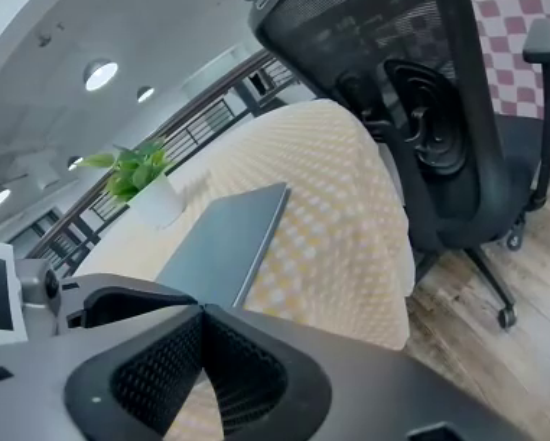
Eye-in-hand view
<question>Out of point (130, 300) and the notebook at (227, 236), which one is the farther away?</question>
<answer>notebook at (227, 236)</answer>
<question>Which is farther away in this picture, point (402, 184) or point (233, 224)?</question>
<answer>point (402, 184)</answer>
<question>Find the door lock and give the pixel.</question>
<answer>Not found</answer>
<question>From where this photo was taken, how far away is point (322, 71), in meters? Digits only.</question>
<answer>0.481</answer>
